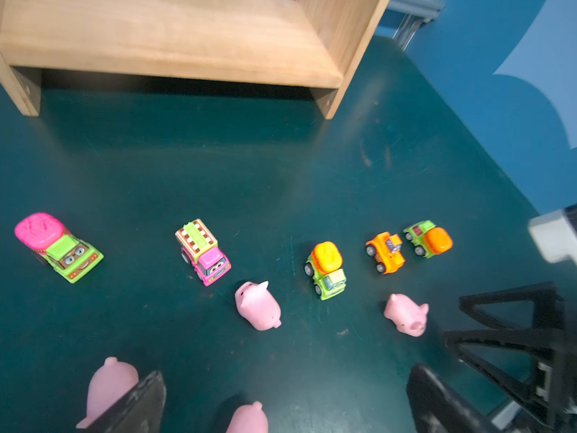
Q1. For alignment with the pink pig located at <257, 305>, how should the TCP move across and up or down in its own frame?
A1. 0.021 meters left and 0.055 meters down

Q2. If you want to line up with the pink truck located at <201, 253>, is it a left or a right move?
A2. left

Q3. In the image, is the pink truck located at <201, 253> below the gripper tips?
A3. no

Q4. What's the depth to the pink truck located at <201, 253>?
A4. 0.213 meters

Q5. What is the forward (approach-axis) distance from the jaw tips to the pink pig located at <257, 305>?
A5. 0.104 meters

